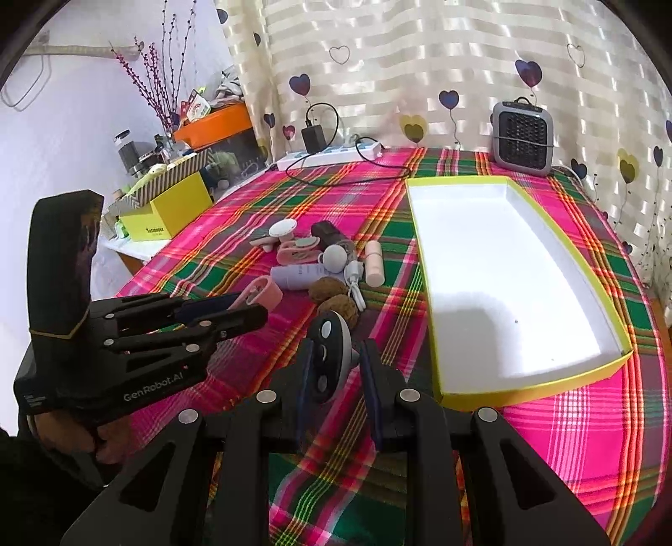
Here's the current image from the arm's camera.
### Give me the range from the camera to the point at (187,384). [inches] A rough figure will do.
The depth is 4 in.

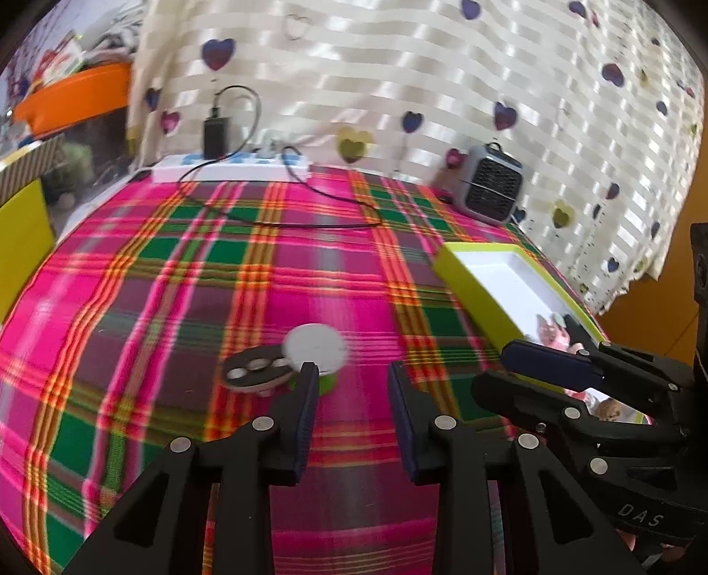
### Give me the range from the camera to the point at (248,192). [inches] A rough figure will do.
The depth is 14 in.

